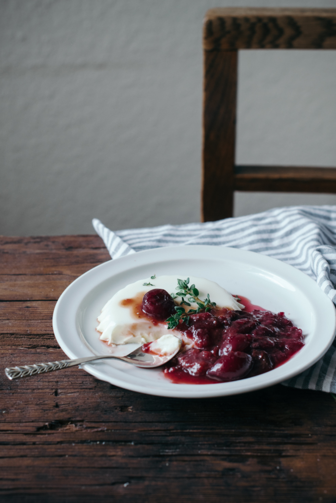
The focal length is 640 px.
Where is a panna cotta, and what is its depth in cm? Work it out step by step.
Position in the image: (137, 320)
Endpoints: (97, 327), (223, 288)
Size in the image = √((223 - 97)² + (327 - 288)²) = 132 px
Real size ≈ 11.3 cm
Depth = focal length · real size / size in the image = 640 · 11.3 / 132 = 54.8 cm
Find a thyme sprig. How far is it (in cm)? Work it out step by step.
Position in the image: (191, 299)
Endpoints: (171, 328), (197, 289)
Size in the image = √((197 - 171)² + (328 - 289)²) = 47 px
Real size ≈ 4.0 cm
Depth = focal length · real size / size in the image = 640 · 4.0 / 47 = 54.5 cm
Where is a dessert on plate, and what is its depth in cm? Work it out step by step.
Position in the image: (199, 329)
Endpoints: (102, 308), (297, 350)
Size in the image = √((297 - 102)² + (350 - 308)²) = 199 px
Real size ≈ 16.2 cm
Depth = focal length · real size / size in the image = 640 · 16.2 / 199 = 52.1 cm
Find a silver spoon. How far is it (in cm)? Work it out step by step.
Position in the image: (63, 364)
Endpoints: (6, 371), (178, 350)
Size in the image = √((178 - 6)² + (371 - 350)²) = 173 px
Real size ≈ 12.5 cm
Depth = focal length · real size / size in the image = 640 · 12.5 / 173 = 46.2 cm
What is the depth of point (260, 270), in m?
0.632
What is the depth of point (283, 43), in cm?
76.5
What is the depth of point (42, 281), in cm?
66.2
